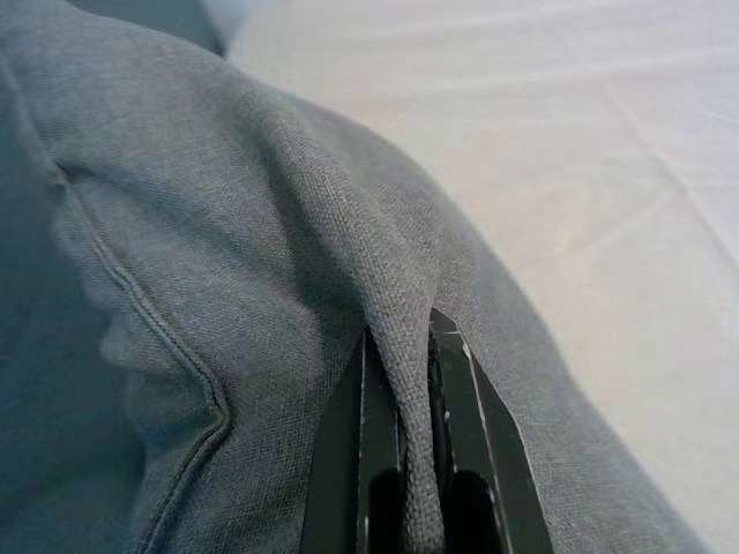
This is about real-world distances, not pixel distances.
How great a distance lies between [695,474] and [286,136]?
235 mm

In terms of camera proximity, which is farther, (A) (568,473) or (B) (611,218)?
(B) (611,218)

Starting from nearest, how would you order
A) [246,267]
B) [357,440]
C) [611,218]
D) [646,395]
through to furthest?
[357,440] → [246,267] → [646,395] → [611,218]

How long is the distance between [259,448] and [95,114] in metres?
0.121

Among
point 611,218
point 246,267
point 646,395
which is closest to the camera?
point 246,267

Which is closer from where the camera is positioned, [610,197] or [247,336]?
[247,336]

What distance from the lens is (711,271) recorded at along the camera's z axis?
0.267 m

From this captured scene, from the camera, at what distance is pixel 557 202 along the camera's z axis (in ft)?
1.057

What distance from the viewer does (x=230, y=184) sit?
0.432ft

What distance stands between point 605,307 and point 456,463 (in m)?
0.241

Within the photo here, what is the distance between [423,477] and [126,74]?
0.158 meters

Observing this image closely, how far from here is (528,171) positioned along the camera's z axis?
34.5 cm

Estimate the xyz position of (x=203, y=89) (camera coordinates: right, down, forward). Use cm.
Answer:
(-5.5, -6.0, 14.9)

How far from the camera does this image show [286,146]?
120 mm

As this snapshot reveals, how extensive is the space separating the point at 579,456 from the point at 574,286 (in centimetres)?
19.4

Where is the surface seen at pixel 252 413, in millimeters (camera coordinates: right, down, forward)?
(-28, 31, 106)

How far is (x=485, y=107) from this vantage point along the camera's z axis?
1.303ft

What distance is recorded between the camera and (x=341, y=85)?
0.468 m

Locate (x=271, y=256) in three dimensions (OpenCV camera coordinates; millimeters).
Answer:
(-27, -5, 121)

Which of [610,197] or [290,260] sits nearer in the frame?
[290,260]

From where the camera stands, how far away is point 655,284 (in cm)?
27.1

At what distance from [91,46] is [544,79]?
353 millimetres

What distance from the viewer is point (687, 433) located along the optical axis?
22.6cm
